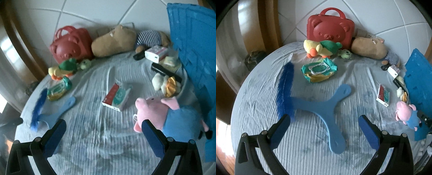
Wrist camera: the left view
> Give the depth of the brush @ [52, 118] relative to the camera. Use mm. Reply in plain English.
The brush @ [52, 118] has a depth from the camera of 334 millimeters.
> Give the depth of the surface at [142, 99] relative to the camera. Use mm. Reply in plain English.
The surface at [142, 99] has a depth from the camera of 204 millimeters.
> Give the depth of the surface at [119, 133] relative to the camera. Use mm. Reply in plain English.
The surface at [119, 133] has a depth from the camera of 230 millimeters.
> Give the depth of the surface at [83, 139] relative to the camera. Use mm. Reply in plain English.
The surface at [83, 139] has a depth from the camera of 241 millimeters.
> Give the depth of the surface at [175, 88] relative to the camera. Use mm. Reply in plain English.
The surface at [175, 88] has a depth from the camera of 243 millimeters.
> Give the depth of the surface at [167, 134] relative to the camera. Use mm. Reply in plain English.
The surface at [167, 134] has a depth from the camera of 145 millimeters.
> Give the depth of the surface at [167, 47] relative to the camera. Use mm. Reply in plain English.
The surface at [167, 47] has a depth from the camera of 428 millimeters.
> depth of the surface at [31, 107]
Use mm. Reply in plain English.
Along the camera's viewing axis, the surface at [31, 107] is 444 millimeters out.
